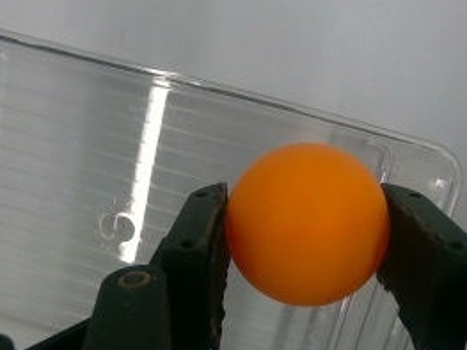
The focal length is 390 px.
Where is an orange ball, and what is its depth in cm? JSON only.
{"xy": [308, 219], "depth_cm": 7.6}
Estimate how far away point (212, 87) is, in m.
0.190
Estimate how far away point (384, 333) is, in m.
0.208
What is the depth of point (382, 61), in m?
0.182
